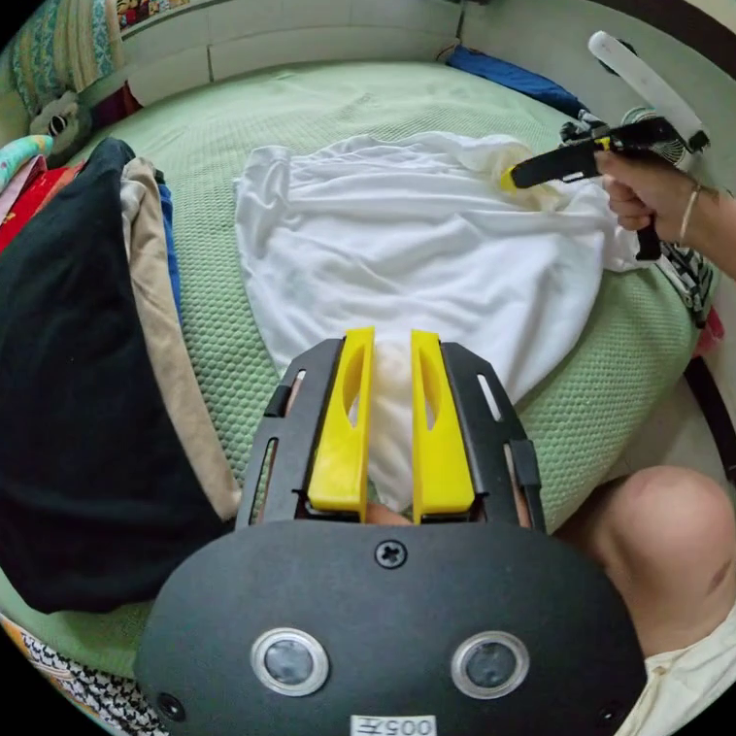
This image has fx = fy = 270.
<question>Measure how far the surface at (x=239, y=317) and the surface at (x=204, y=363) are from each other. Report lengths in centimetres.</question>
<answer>Approximately 4.2 centimeters.</answer>
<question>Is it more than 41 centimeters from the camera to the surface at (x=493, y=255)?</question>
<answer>No.</answer>
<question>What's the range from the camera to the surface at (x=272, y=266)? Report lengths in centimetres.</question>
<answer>Approximately 19.6 centimeters.</answer>
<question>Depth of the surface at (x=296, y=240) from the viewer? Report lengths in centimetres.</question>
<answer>Approximately 20.3 centimeters.</answer>
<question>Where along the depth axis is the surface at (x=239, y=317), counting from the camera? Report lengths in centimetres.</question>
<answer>Approximately 18.7 centimeters.</answer>
